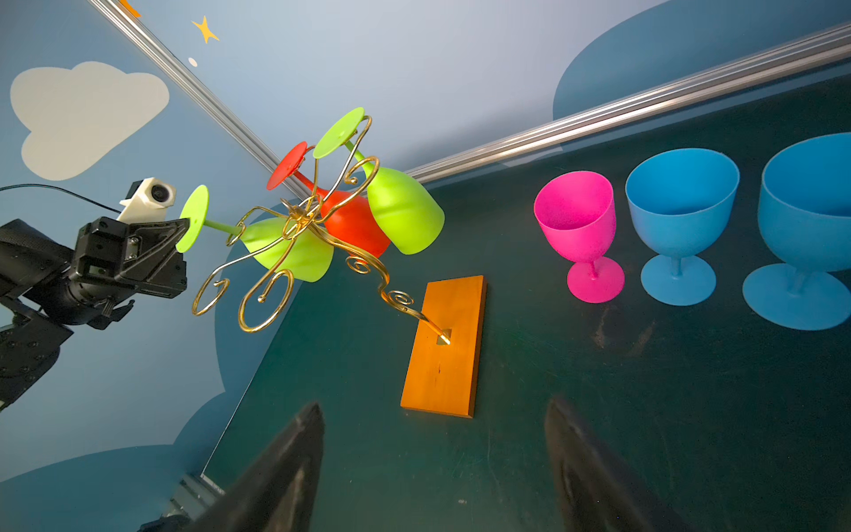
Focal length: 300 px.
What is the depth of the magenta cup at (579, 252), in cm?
41.8
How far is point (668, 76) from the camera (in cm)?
49.0
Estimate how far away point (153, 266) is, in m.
0.346
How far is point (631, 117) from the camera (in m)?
0.504
